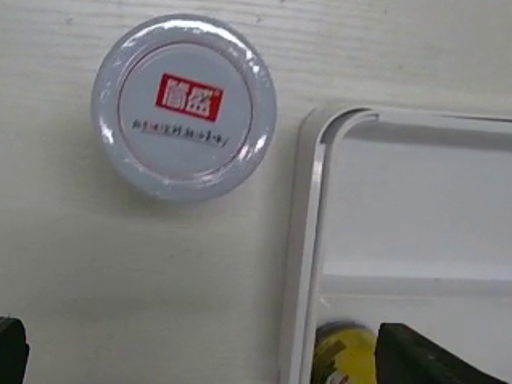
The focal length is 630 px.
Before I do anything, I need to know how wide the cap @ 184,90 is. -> 5.9 cm, roughly.
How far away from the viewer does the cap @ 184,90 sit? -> The cap @ 184,90 sits about 20.4 cm away.
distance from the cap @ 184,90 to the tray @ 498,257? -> About 20.7 cm apart.
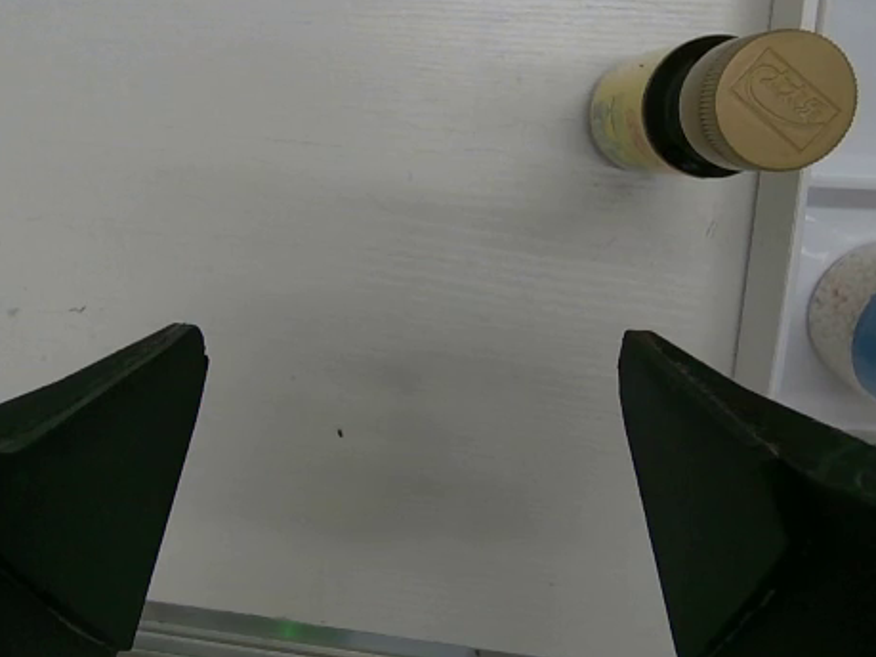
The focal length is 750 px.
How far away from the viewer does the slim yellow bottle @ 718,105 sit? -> The slim yellow bottle @ 718,105 sits about 14.7 cm away.
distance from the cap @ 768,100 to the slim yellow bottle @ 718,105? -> About 0.9 cm apart.
